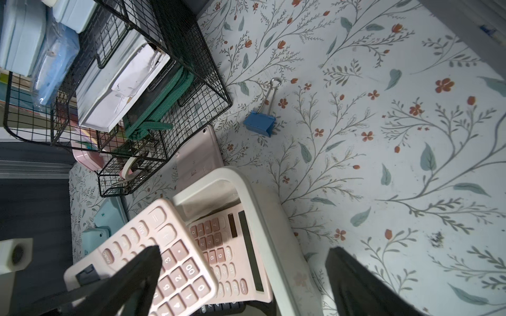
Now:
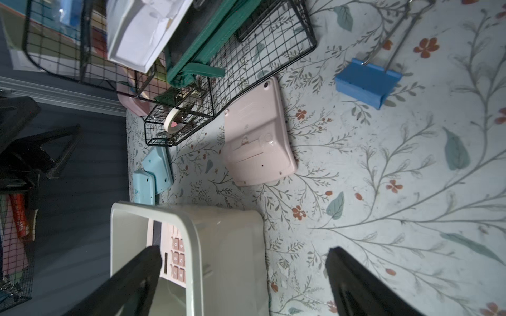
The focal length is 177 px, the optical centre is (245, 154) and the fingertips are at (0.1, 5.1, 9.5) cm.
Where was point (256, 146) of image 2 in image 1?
[202, 174]
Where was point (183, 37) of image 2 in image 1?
[138, 106]
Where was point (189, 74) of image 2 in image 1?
[144, 129]
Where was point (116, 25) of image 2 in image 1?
[89, 103]
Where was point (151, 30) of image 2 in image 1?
[115, 104]
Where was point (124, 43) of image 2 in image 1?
[94, 114]
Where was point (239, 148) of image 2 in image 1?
[190, 178]
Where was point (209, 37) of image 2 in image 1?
[159, 104]
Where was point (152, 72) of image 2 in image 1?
[114, 131]
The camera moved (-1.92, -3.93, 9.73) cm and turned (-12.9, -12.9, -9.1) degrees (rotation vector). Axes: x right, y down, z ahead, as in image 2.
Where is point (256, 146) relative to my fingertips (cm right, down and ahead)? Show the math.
Same point in image 1: (202, 174)
Lens distortion: small, but non-square pixels can throw off triangulation
Depth by eye ≈ 25.5 cm
Right of the camera = (x - centre x) × depth / focal length = (256 - 245) × 25.5 / 177 = 1.6 cm
Down from the camera = (y - centre y) × depth / focal length = (146 - 154) × 25.5 / 177 = -1.2 cm
Offset = (right, down, depth) - fingertips = (1.6, -1.2, 25.5) - (0.1, 5.1, 9.5) = (1.5, -6.3, 16.0) cm
Between the fingers? no
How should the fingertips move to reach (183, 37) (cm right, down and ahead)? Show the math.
Same point in image 1: (138, 106)
Lens distortion: small, but non-square pixels can throw off triangulation
Depth by eye ≈ 21.5 cm
Right of the camera ≈ -7.4 cm
Down from the camera ≈ -13.2 cm
Offset = (right, down, depth) - fingertips = (-7.4, -13.2, 21.5) - (0.1, 5.1, 9.5) = (-7.5, -18.3, 12.0) cm
Between the fingers? no
